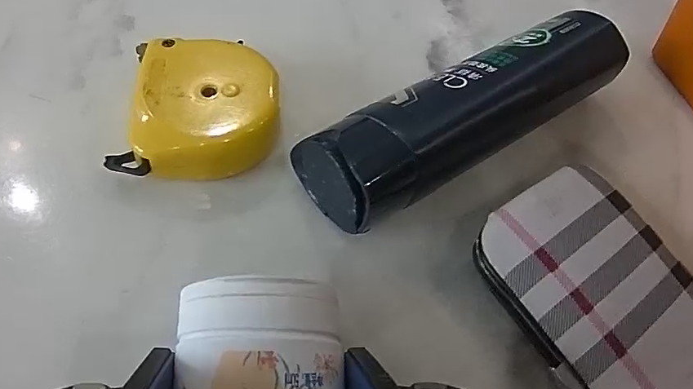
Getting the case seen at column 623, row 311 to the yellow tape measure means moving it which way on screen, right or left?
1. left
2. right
1
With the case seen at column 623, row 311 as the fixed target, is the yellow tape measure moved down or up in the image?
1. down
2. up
1
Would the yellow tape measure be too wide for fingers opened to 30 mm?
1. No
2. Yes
2
